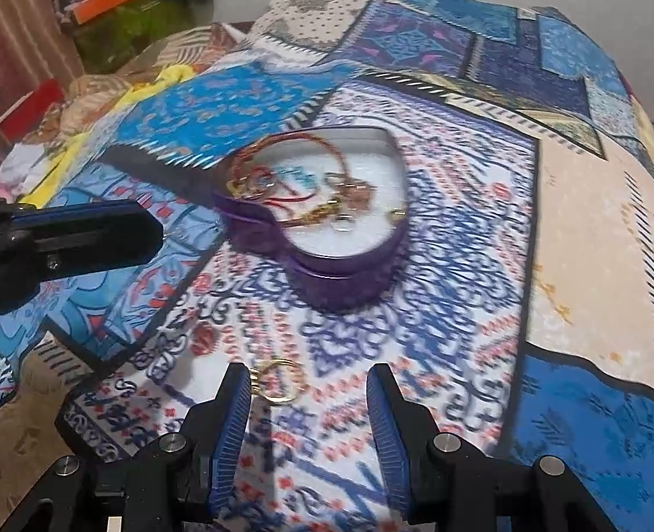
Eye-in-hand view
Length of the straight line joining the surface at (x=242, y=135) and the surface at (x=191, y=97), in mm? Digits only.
102

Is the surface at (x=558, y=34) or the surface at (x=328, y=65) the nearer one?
surface at (x=328, y=65)

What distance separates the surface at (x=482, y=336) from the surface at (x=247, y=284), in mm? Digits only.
111

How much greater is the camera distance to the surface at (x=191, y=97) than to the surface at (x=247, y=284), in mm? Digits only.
135

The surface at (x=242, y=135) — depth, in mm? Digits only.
259

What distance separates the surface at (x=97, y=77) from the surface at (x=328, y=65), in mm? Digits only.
875

